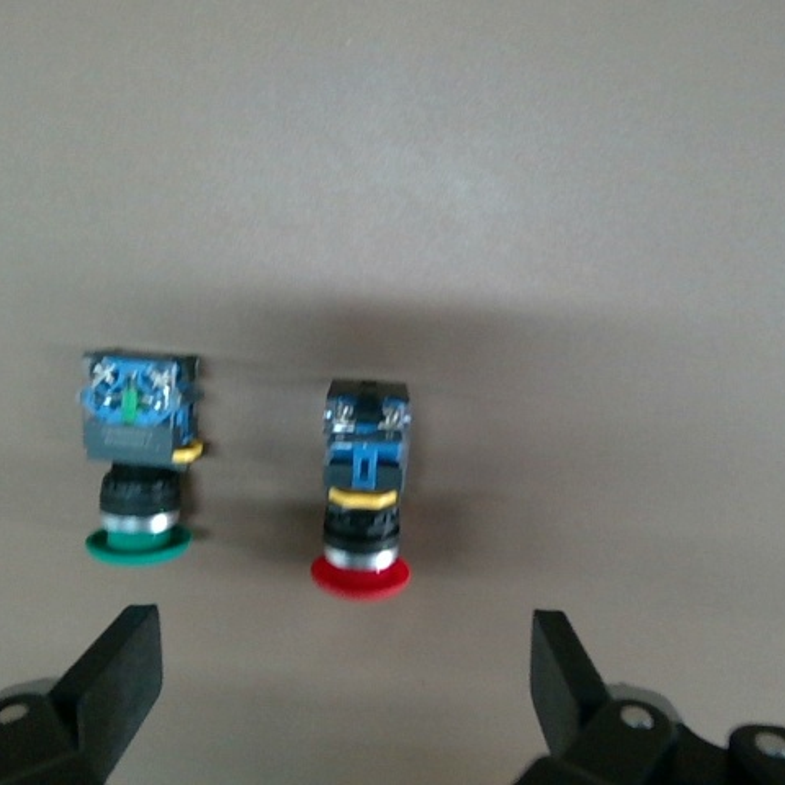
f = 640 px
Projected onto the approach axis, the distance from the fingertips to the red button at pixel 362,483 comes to 6.1 centimeters.
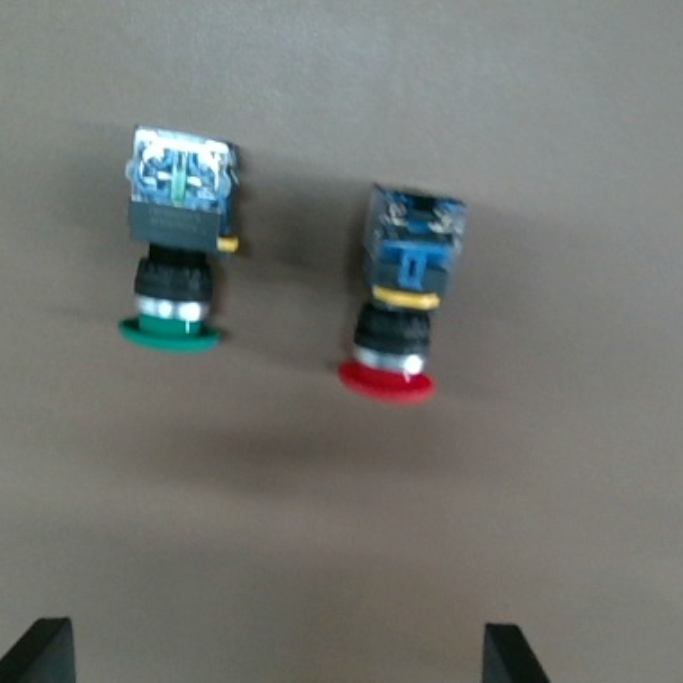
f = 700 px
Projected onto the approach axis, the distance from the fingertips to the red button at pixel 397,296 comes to 9.4 centimeters.
